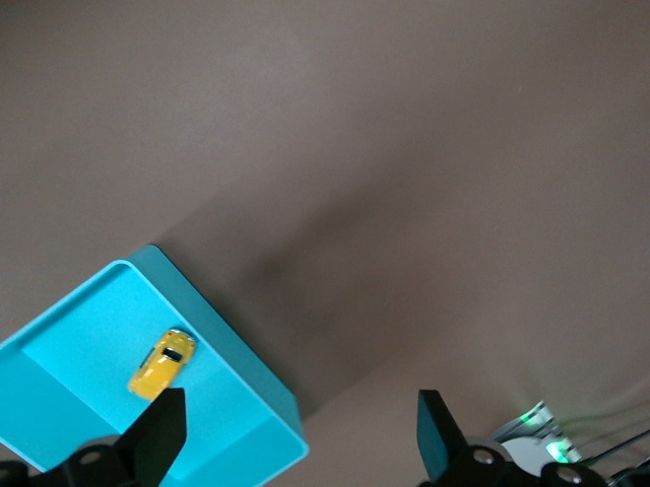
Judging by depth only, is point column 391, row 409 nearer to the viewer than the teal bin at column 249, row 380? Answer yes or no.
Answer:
no
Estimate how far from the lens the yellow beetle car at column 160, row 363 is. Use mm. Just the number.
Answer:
492
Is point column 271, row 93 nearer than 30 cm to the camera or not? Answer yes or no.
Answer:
no
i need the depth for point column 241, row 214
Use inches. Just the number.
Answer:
19.3
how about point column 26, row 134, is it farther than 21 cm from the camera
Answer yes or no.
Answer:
yes
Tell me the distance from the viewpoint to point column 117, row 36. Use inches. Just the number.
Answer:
16.5
